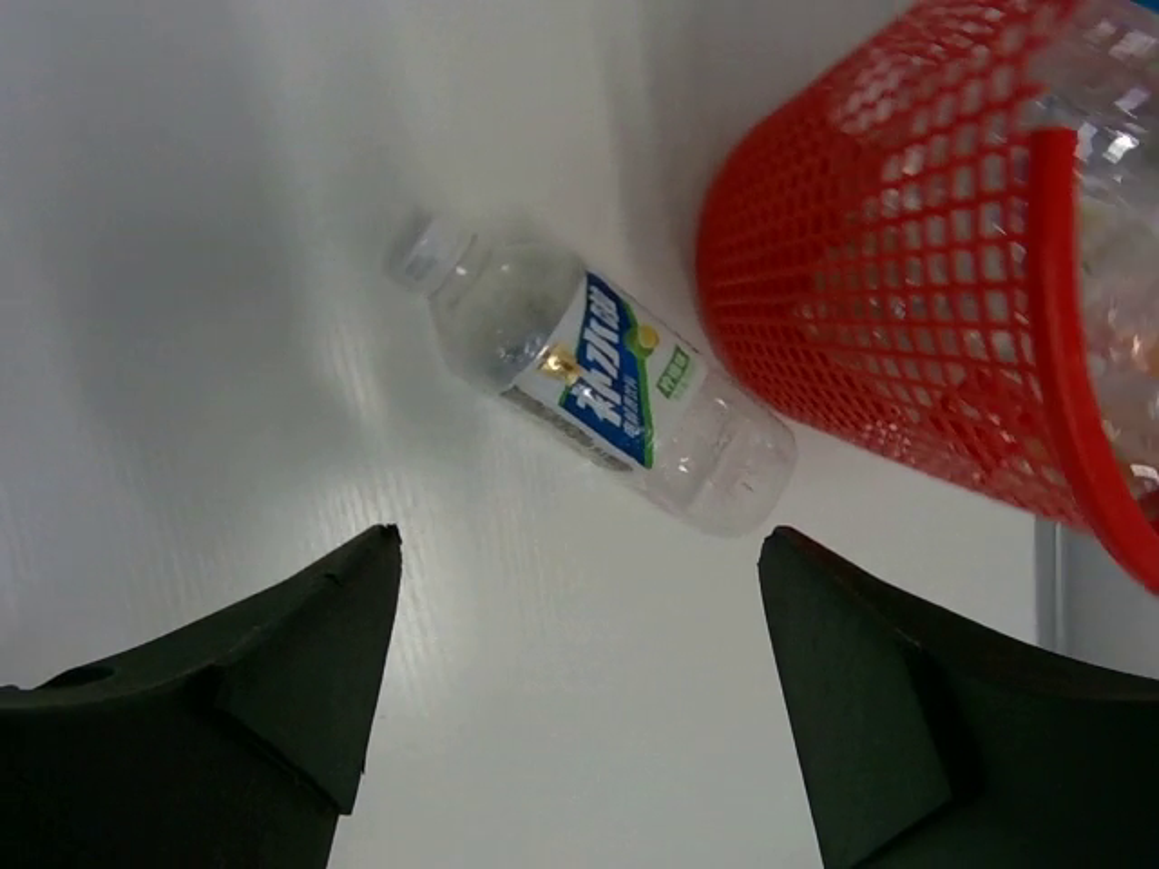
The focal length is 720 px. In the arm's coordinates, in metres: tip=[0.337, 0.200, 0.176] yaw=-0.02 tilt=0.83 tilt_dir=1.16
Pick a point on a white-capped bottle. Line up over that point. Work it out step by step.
White-capped bottle: at (533, 326)
Where the gripper would land: (420, 450)
Gap right in the picture ~ 0.034 m
Gap up in the picture ~ 0.054 m
Picture right, in the arm's axes = (cos(yaw), sin(yaw)) = (cos(-0.02), sin(-0.02)) = (1.000, -0.020)
Picture up, in the arm's axes = (-sin(yaw), cos(yaw)) = (0.020, 1.000)
Move = gap right * picture right + gap up * picture up = 0.034 * (1.000, -0.020) + 0.054 * (0.020, 1.000) = (0.035, 0.053) m
Goal = tip + move = (0.337, 0.200) + (0.035, 0.053) = (0.372, 0.253) m
Length of the move = sqrt(0.035**2 + 0.053**2) = 0.064 m
Already lined up (within 0.02 m)? 0.064 >= 0.02, so no
